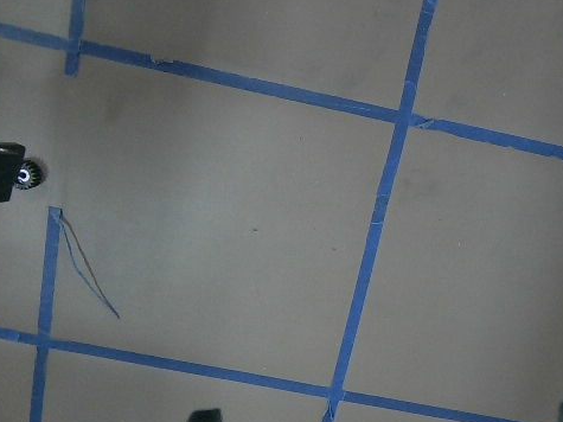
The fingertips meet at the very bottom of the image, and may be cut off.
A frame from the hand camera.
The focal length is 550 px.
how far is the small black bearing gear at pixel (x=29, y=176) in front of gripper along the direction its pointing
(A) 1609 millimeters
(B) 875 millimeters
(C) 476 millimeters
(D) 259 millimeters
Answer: D
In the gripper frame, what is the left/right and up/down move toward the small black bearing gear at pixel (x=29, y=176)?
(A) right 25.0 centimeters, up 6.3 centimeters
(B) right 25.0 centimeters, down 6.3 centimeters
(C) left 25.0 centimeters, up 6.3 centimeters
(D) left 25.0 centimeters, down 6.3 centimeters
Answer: C
